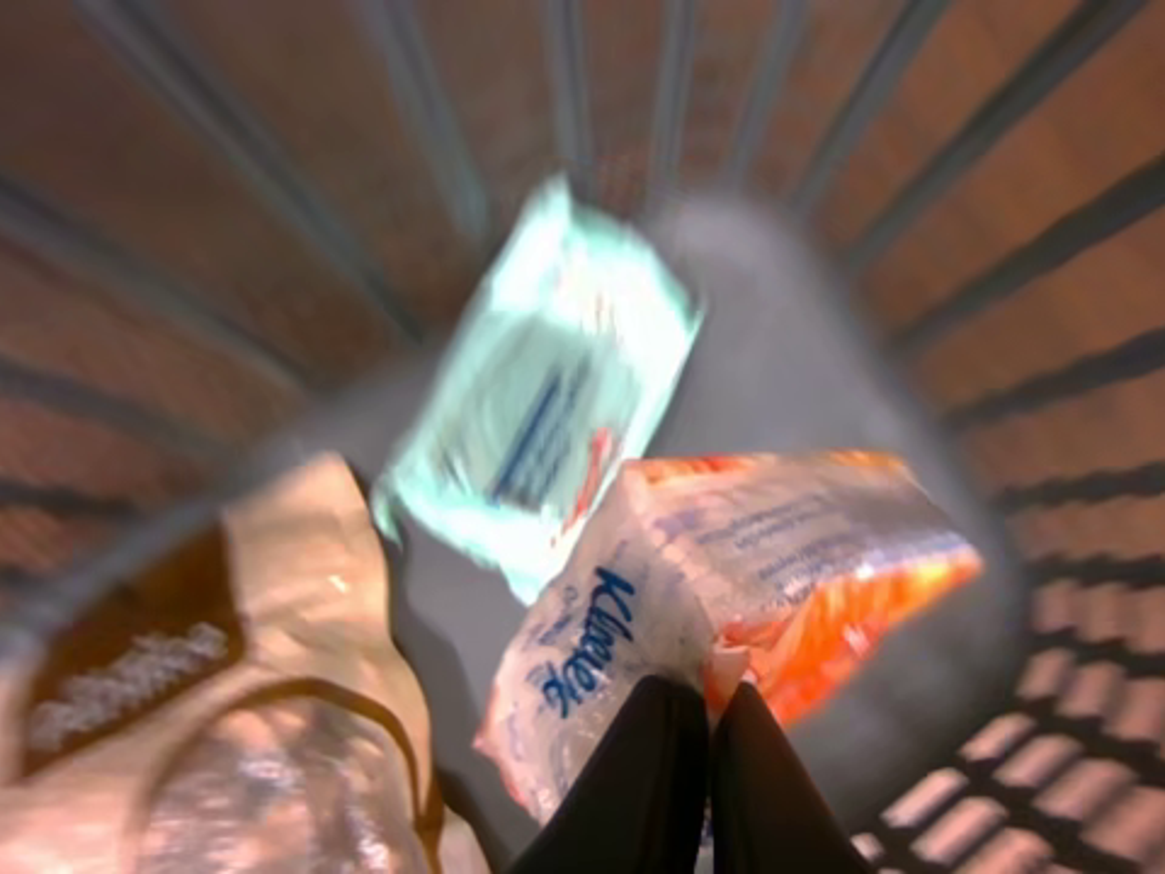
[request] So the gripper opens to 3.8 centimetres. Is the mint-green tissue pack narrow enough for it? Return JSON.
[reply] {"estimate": false}
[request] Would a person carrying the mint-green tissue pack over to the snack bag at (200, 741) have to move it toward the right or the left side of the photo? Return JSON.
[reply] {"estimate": "left"}
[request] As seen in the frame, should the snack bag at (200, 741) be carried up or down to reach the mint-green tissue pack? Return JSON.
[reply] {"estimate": "up"}
